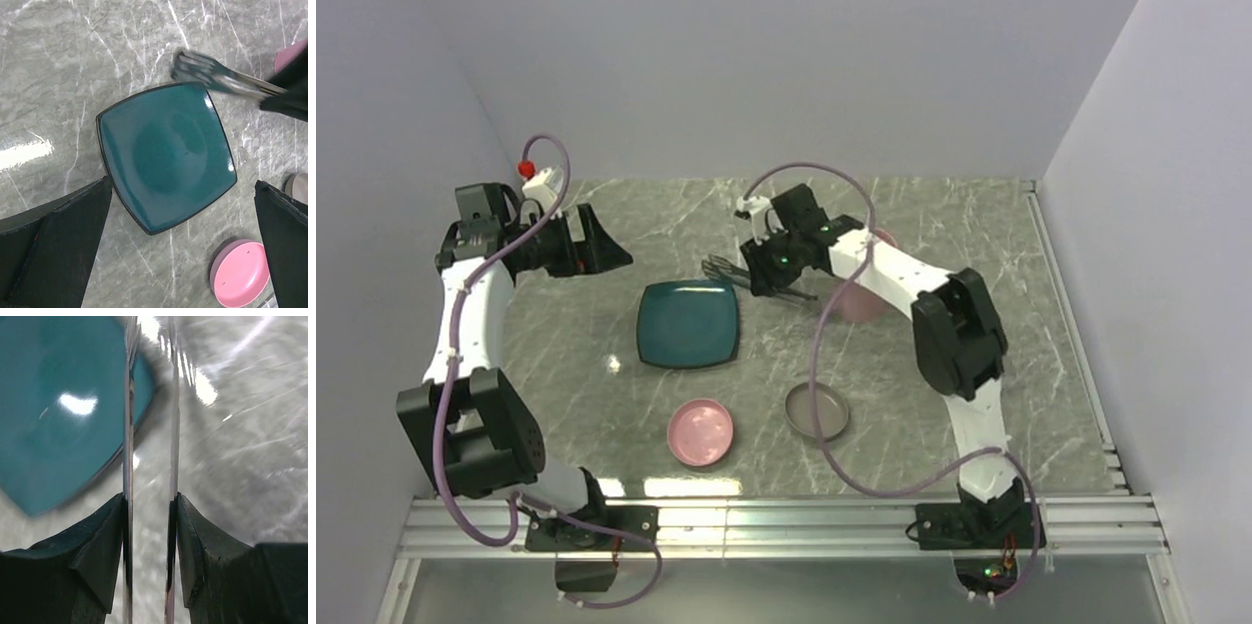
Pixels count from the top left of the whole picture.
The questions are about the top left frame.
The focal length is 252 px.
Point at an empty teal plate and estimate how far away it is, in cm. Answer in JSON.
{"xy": [164, 157], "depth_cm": 35.1}
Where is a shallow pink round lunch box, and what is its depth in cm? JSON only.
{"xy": [241, 273], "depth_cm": 42.2}
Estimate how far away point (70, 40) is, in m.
0.308
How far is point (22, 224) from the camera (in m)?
0.080
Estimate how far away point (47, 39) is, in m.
0.295
